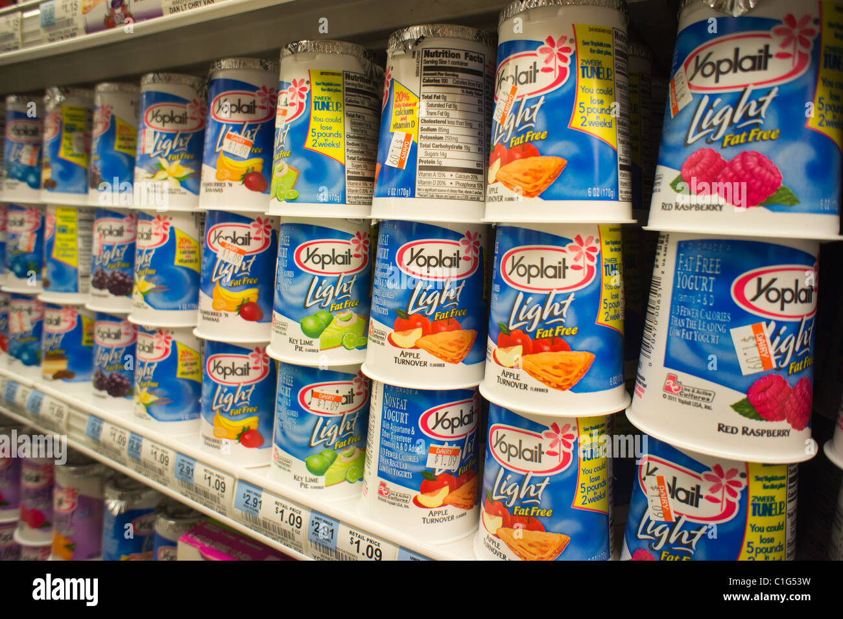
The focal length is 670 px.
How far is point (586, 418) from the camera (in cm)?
34.0
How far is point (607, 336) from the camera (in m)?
0.34
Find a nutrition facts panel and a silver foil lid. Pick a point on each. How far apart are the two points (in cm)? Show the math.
Nutrition facts panel: pixel (452, 124), depth ≈ 36.5 cm
Silver foil lid: pixel (437, 32), depth ≈ 36.0 cm
Gap in the image plane ≈ 4.9 cm
Depth gap = 36.5 − 36.0 = 0.5 cm
Distance = √(gap in the image plane² + depth gap²) = √(4.9² + 0.5²) = 4.9 cm
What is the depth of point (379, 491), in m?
0.39
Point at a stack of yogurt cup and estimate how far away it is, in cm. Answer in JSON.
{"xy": [321, 263], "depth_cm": 41.3}
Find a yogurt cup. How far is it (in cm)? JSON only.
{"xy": [730, 347], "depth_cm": 29.7}
